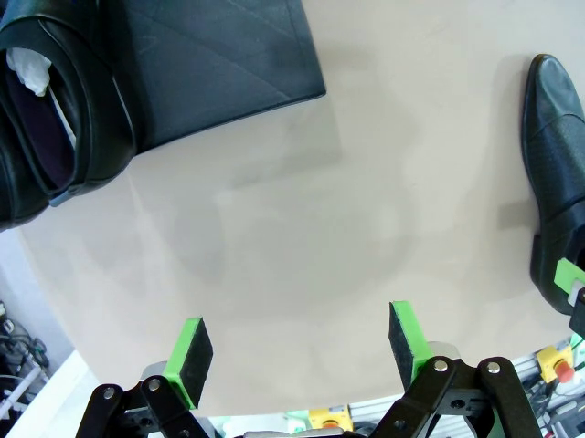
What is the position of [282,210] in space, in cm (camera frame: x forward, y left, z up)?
(32.8, 1.1, 1.3)

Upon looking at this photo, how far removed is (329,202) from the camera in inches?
12.68

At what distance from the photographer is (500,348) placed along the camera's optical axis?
37.3cm

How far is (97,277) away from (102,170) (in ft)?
0.852

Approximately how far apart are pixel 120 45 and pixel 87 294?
1.096 ft

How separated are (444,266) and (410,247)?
4.9cm

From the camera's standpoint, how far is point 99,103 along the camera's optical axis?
0.540 feet

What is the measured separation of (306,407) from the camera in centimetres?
43.0

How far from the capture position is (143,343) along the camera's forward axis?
1.343 ft

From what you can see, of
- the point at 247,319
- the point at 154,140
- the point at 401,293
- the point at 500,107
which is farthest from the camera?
the point at 247,319

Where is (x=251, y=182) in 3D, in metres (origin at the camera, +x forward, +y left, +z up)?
(0.321, 0.041, 0.041)

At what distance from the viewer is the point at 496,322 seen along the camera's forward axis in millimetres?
359

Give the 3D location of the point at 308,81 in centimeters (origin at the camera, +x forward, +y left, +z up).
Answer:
(22.4, -1.0, 10.2)

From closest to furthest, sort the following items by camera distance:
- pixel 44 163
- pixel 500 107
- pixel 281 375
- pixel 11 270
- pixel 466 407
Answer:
1. pixel 466 407
2. pixel 44 163
3. pixel 500 107
4. pixel 281 375
5. pixel 11 270

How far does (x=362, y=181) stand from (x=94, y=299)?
377 millimetres

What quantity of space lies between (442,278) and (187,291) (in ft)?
0.960

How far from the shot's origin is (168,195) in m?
0.332

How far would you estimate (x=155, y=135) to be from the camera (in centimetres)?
24.4

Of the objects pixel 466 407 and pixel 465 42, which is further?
pixel 465 42

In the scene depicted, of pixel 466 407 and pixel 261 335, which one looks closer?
pixel 466 407

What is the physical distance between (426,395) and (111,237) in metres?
0.377

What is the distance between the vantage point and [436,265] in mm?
337

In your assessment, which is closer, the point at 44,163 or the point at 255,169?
the point at 44,163
